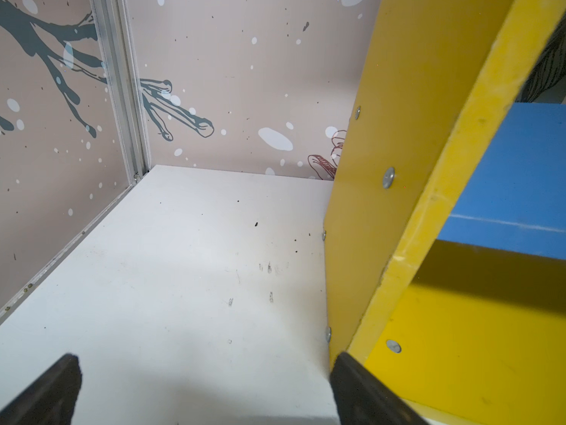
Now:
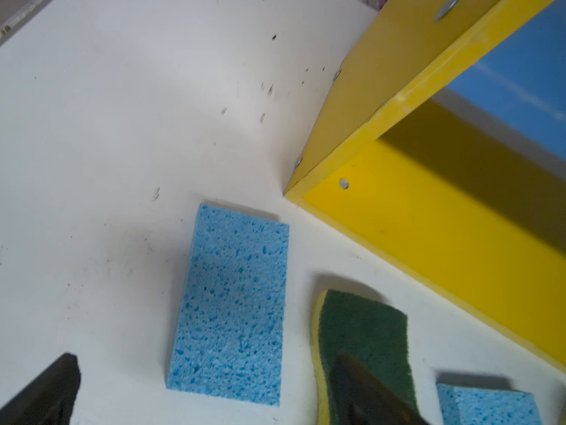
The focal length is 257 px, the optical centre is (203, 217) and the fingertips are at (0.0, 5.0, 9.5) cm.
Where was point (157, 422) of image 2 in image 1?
out of view
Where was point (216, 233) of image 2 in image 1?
out of view
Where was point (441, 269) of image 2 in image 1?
out of view
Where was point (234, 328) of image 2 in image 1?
out of view
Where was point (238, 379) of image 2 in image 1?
out of view
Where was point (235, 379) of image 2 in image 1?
out of view
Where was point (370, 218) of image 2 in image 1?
[457, 384]
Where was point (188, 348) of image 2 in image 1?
out of view
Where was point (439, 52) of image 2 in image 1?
[409, 216]
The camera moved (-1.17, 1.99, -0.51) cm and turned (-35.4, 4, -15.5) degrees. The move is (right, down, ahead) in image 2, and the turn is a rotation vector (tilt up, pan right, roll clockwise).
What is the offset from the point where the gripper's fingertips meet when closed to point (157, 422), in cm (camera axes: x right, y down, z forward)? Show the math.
Same point in image 1: out of view, so can't triangulate
Estimated depth ≈ 16.8 cm
Right of the camera ≈ -3.0 cm
Down from the camera ≈ 12.6 cm
From the fingertips = (right, down, depth) − fingertips = (-3.0, 12.6, 16.8) − (0.0, 5.0, 9.5) = (-3.0, 7.6, 7.3) cm
Between the fingers? no
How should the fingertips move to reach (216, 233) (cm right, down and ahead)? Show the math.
Same point in image 1: out of view, so can't triangulate
Estimated depth ≈ 19.9 cm
Right of the camera = (x − centre x) × depth / focal length = (216 − 203) × 19.9 / 257 = 1.0 cm
Down from the camera = (y − centre y) × depth / focal length = (233 − 217) × 19.9 / 257 = 1.2 cm
From the fingertips = (right, down, depth) − fingertips = (1.0, 1.2, 19.9) − (0.0, 5.0, 9.5) = (1.0, -3.8, 10.4) cm
Between the fingers? no
